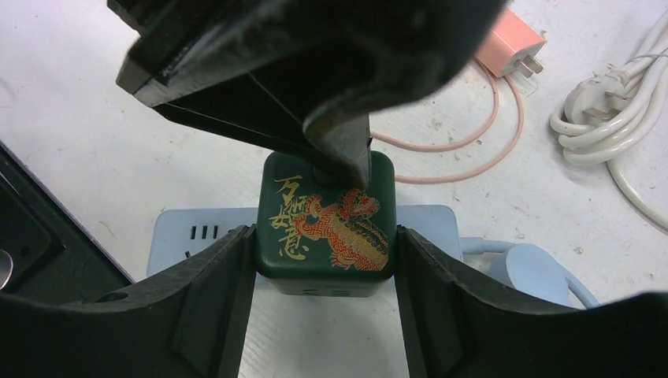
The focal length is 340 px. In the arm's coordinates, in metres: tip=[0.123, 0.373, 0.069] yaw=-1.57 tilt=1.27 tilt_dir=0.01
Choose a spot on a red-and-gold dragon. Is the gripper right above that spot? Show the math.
Red-and-gold dragon: pixel (358, 242)
Where the gripper would land: (324, 230)
Error right in the picture ≈ 0.013 m
Error up in the picture ≈ -0.010 m
Picture right, in the arm's axes = (cos(yaw), sin(yaw)) = (cos(-1.57), sin(-1.57)) = (0.001, -1.000)
Picture up, in the arm's axes = (-sin(yaw), cos(yaw)) = (1.000, 0.001)
Move = error right × picture right + error up × picture up = 0.013 × (0.001, -1.000) + (-0.010) × (1.000, 0.001) = (-0.010, -0.013) m
Target = tip + move = (0.123, 0.373) + (-0.010, -0.013) = (0.113, 0.360) m
Length of the move = √((-0.010)² + (-0.013)²) = 0.016 m
Lined up (within 0.02 m)? 0.016 < 0.02, so yes
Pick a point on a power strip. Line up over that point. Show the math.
Power strip: pixel (188, 228)
Where the gripper would land: (324, 230)
Error right in the picture ≈ -0.079 m
Error up in the picture ≈ 0.013 m
Picture right, in the arm's axes = (cos(yaw), sin(yaw)) = (cos(-1.57), sin(-1.57)) = (0.001, -1.000)
Picture up, in the arm's axes = (-sin(yaw), cos(yaw)) = (1.000, 0.001)
Move = error right × picture right + error up × picture up = -0.079 × (0.001, -1.000) + 0.013 × (1.000, 0.001) = (0.013, 0.079) m
Target = tip + move = (0.123, 0.373) + (0.013, 0.079) = (0.136, 0.452) m
Length of the move = √(0.013² + 0.079²) = 0.080 m
Lined up to begin with (within 0.02 m)? 0.080 ≥ 0.02, so no
